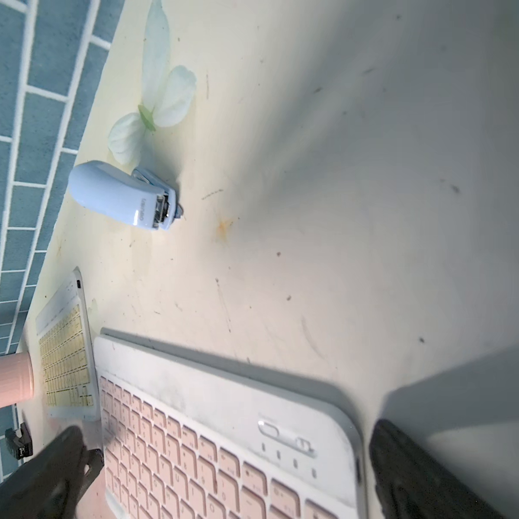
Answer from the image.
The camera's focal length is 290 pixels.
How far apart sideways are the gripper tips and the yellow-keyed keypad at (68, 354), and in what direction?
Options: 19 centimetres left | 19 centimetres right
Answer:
19 centimetres left
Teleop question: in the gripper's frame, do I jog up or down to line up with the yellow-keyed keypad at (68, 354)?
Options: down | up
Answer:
down
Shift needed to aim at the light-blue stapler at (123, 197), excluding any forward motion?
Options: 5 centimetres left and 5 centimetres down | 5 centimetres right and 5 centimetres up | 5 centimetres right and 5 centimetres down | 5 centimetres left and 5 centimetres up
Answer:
5 centimetres left and 5 centimetres up
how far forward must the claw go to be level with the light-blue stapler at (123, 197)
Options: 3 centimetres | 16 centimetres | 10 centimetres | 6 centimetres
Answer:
10 centimetres
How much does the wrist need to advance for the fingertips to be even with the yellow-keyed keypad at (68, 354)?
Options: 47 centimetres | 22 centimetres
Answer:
22 centimetres
